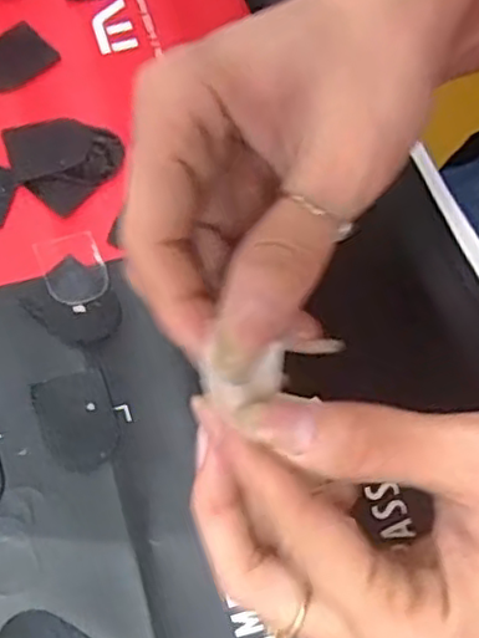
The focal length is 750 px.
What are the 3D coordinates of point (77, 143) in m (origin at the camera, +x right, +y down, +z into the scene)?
(-0.066, -0.070, 0.307)

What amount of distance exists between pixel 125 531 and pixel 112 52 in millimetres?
206

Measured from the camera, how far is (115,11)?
341 mm

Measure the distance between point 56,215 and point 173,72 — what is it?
0.112 m

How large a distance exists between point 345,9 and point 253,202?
56 mm

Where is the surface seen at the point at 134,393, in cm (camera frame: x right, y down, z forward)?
(-3.8, 2.7, 26.9)

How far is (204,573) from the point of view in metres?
0.244

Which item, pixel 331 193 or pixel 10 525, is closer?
pixel 331 193

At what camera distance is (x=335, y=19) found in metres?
0.209

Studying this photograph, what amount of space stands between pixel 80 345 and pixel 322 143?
0.117 m

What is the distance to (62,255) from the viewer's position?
28.6 centimetres

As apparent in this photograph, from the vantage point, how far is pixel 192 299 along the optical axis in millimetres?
197

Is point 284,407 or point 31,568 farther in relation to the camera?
point 31,568

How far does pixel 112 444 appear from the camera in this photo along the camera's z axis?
0.258m

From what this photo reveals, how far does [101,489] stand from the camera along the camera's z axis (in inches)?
9.89

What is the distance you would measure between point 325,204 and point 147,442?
0.108m

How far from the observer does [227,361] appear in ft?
0.646

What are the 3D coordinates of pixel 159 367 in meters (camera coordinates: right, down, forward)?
(-0.030, 0.018, 0.274)

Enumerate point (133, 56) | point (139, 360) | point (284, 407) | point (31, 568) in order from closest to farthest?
1. point (284, 407)
2. point (31, 568)
3. point (139, 360)
4. point (133, 56)

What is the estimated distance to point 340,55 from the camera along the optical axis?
0.670 feet

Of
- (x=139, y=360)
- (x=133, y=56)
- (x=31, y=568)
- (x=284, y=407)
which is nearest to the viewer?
(x=284, y=407)

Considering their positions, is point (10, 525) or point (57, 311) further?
point (57, 311)

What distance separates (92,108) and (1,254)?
76 millimetres
